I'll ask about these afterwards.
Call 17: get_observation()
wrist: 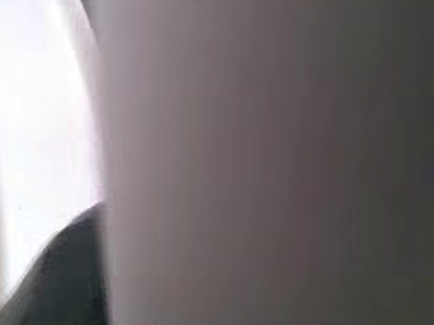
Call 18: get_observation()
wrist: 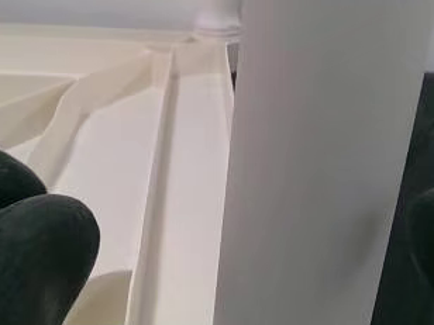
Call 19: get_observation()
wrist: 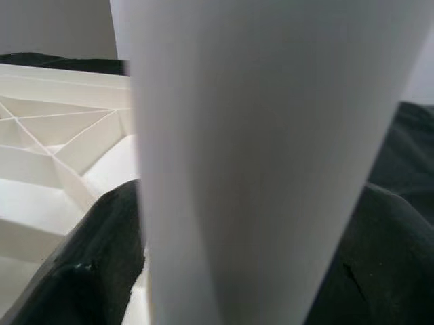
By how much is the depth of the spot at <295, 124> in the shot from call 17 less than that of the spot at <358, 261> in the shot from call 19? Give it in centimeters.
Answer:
2.0
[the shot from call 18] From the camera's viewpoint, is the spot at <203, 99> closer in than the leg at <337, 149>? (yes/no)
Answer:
No
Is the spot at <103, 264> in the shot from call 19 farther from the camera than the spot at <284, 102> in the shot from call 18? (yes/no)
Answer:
No
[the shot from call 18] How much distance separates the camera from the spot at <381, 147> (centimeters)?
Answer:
10.1
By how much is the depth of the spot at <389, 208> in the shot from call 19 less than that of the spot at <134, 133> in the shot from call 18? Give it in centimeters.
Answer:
29.7
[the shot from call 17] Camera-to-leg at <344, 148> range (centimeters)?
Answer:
5.3
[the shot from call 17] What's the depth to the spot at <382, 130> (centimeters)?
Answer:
5.2
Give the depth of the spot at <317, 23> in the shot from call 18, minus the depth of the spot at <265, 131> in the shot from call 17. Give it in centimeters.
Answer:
3.8
